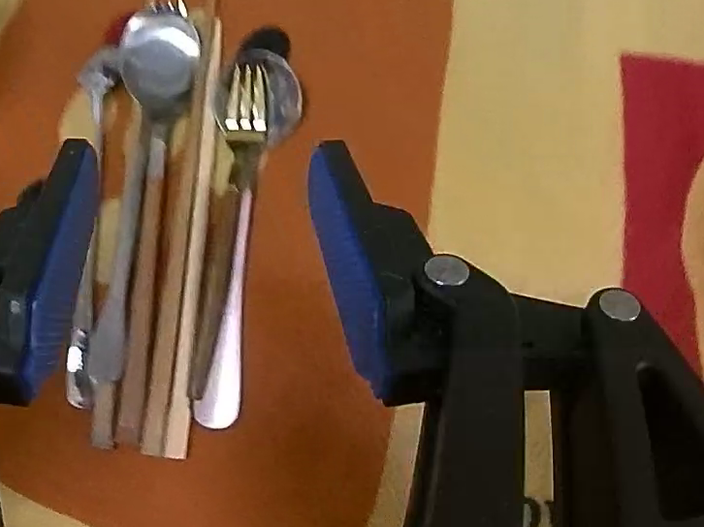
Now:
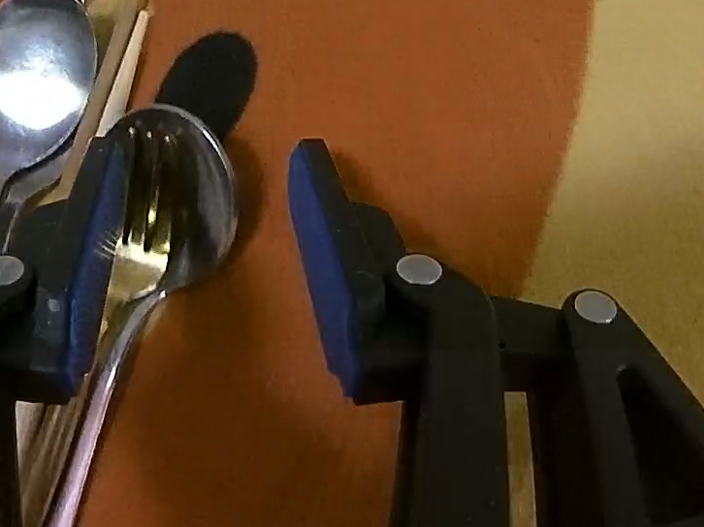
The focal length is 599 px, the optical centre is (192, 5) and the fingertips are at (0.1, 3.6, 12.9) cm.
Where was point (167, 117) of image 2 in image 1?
[253, 55]
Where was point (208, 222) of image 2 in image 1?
[286, 106]
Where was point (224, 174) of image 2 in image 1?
[291, 79]
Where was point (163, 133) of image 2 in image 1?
[253, 64]
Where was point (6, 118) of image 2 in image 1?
[151, 83]
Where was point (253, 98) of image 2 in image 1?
[292, 54]
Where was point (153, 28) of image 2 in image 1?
[225, 28]
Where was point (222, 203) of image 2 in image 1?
[291, 95]
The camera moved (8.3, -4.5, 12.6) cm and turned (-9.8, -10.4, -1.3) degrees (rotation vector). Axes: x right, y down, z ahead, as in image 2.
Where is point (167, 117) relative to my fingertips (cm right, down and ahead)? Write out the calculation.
Match in image 1: (253, 55)
Lens distortion: small
With the camera's turn undone = (253, 55) rotated by (9.8, 10.4, 1.3) degrees = (366, -45)
Disparity in x = 366 − 167 = 199 px
Pixels from centre = 366 − 192 = 174 px
Depth = (focal length × move right − pixels from centre × move ahead) / disparity = (599 × 8.3 − 174 × 12.6) / 199 = (4971.7 − 2192.4) / 199 = 2779.3 / 199 = 14.0 cm
Right of the camera = (x − centre x) × depth / focal length = (167 − 192) × 14.0 / 599 = -0.6 cm
Down from the camera = (y − centre y) × depth / focal length = (117 − 5) × 14.0 / 599 = 2.6 cm
Offset = (right, down, depth) − fingertips = (-0.6, 2.6, 14.0) − (0.1, 3.6, 12.9) = (-0.7, -1.0, 1.1) cm
Would closing now pinch that exact spot? maybe
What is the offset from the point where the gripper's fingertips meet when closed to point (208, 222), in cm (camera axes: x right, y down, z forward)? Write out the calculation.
Match in image 1: (286, 106)
Lens distortion: small
With the camera's turn undone = (286, 106) rotated by (9.8, 10.4, 1.3) degrees = (399, 8)
Disparity in y = 8 − 222 = -214 px
Pixels from centre = 8 − 5 = 3 px
Depth = (focal length × move down − pixels from centre × move ahead) / disparity = (599 × (-4.5) − 3 × 12.6) / (-214) = (-2695.5 − 37.8) / (-214) = -2733.3 / (-214) = 12.8 cm
Right of the camera ≈ 0.3 cm
Down from the camera ≈ 4.9 cm
Offset = (right, down, depth) − fingertips = (0.3, 4.9, 12.8) − (0.1, 3.6, 12.9) = (0.2, 1.3, -0.1) cm
Would closing now pinch that exact spot? maybe
